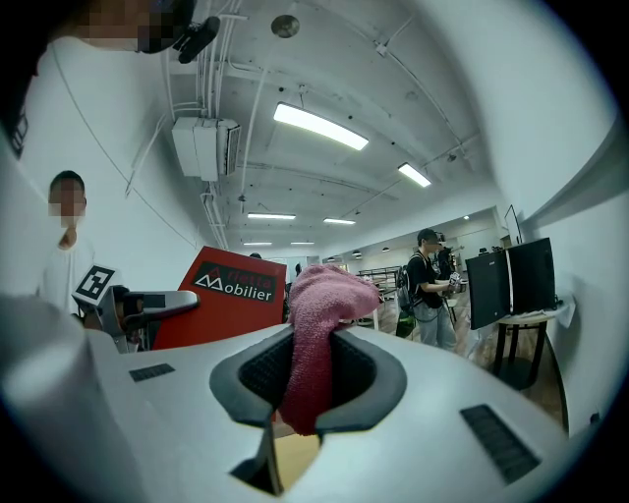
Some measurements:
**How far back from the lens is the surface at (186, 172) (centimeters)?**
163.2 cm, roughly.

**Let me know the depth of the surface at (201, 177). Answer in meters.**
I'd estimate 1.839 m.

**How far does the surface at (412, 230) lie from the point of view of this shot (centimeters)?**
417.1 cm from the camera.

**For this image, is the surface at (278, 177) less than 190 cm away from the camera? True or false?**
False

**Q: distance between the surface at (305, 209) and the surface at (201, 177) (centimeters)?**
The distance is about 337.1 cm.

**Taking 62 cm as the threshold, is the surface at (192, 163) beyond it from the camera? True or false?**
True

